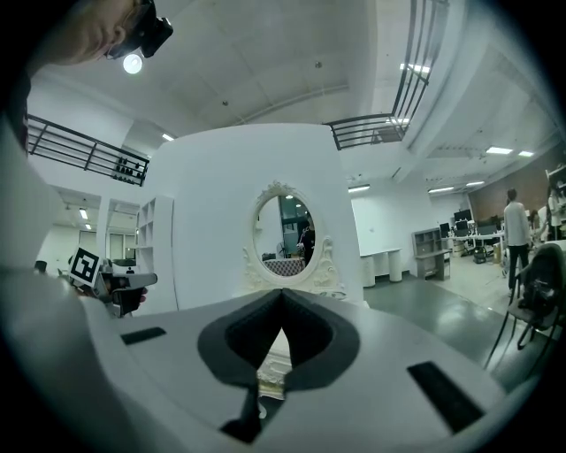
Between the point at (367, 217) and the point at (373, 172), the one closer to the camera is the point at (373, 172).
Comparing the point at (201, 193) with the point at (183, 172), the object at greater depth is the point at (183, 172).
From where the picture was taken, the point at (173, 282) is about 1.36 m away.
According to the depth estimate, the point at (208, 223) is 1.17 m from the camera.
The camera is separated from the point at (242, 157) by 1.10 m.
